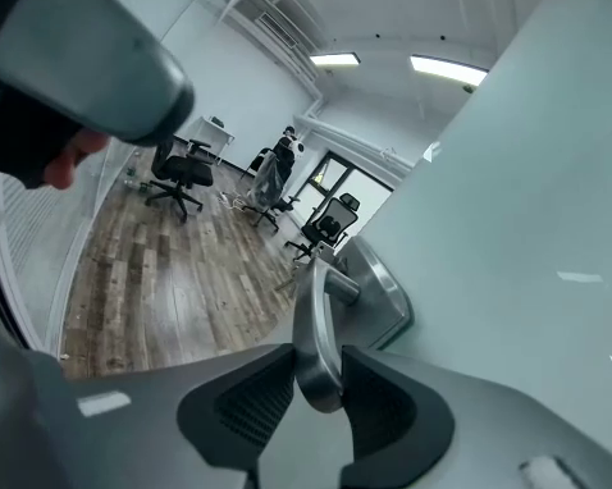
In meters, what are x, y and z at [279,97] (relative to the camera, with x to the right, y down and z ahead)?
(-0.547, -2.892, 3.300)

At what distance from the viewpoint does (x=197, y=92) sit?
2.608 metres

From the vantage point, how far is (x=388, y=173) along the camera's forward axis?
110.96 inches

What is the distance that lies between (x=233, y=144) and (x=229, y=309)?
10.837ft

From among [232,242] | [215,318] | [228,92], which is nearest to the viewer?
[215,318]

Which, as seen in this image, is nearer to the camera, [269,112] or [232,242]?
[232,242]

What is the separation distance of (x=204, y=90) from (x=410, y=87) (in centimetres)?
335.3

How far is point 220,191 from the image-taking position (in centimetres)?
268.3

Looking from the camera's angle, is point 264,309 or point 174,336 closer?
point 174,336

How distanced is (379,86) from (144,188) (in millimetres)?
3747

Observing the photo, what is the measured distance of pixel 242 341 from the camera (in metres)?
1.119

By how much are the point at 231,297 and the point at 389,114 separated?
3567 millimetres

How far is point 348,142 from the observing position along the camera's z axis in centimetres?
307.8

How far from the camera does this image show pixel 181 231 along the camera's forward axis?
1536 mm

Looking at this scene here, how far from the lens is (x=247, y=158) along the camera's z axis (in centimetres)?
367.1

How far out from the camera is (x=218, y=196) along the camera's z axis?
2.508 metres

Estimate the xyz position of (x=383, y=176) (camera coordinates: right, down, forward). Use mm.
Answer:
(1254, -1130, 2922)

